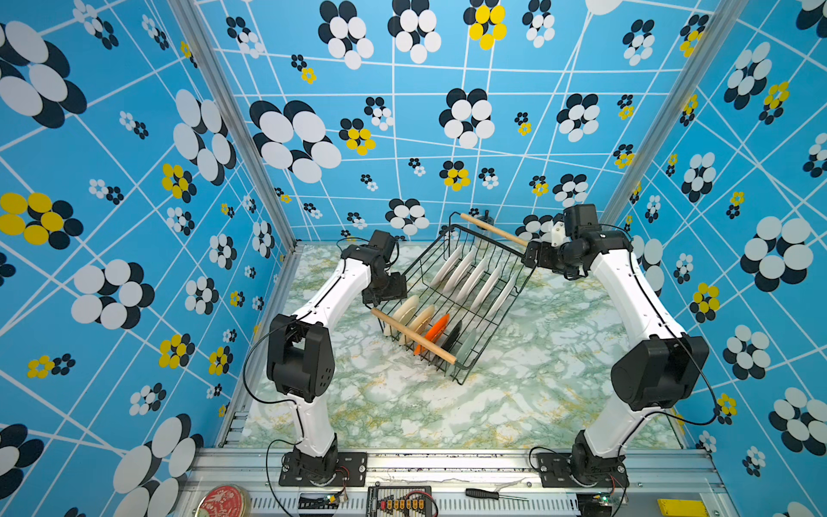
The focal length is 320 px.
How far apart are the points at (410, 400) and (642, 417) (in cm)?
52.7
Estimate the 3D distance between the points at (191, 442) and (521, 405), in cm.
82.1
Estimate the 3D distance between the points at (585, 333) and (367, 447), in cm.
71.1
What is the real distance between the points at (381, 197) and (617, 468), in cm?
98.5
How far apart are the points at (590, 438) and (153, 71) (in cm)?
115.5
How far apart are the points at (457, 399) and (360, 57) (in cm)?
91.7
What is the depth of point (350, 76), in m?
0.822
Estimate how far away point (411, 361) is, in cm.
92.7
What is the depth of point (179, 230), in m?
0.713
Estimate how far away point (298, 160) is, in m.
0.992
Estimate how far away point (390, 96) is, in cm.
86.1
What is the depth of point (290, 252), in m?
1.251
